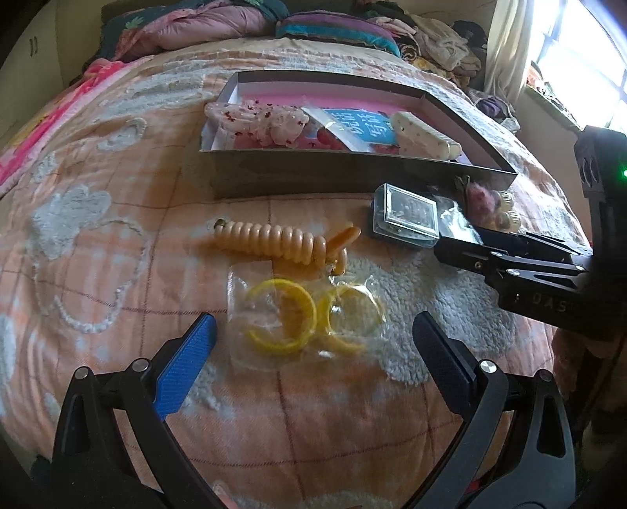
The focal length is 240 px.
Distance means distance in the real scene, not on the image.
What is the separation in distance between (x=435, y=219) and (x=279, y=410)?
147 millimetres

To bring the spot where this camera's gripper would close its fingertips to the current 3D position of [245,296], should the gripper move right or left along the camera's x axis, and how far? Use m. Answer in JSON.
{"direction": "left", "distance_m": 0.034}

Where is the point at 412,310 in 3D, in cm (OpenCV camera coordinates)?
(5.9, 3.6, 13.2)

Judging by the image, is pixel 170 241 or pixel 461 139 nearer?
pixel 170 241

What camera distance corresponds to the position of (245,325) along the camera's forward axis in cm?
11.0

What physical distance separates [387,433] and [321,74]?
39.1cm

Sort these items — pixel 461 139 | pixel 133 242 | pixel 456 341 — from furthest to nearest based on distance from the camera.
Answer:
pixel 461 139
pixel 133 242
pixel 456 341

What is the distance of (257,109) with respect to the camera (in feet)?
0.590

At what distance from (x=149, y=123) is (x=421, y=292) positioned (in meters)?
0.329

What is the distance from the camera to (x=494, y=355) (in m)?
0.118

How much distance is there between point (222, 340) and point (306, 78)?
0.335 meters

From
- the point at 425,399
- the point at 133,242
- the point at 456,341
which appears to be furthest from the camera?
the point at 133,242

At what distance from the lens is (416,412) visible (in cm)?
10.0

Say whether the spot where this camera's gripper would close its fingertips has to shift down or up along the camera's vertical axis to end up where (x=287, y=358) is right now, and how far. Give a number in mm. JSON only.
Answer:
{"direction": "down", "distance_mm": 18}

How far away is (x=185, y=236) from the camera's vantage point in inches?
5.37

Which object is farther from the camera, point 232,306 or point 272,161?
point 272,161

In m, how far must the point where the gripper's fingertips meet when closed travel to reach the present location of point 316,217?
0.061

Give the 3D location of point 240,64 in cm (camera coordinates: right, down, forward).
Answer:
(-15.3, -38.7, 37.8)

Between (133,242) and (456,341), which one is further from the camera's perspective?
(133,242)

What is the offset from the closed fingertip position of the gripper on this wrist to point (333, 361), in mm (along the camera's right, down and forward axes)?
(11, 21, -19)

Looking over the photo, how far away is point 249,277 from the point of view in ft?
0.405

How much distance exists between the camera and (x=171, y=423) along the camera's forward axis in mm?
81

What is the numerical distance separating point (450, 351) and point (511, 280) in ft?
0.177

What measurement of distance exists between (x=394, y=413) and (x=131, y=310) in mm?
154

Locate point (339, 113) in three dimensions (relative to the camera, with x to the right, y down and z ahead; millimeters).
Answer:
(32, -163, 256)

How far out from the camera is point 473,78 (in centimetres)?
113.9

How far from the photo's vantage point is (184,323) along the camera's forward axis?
109 mm
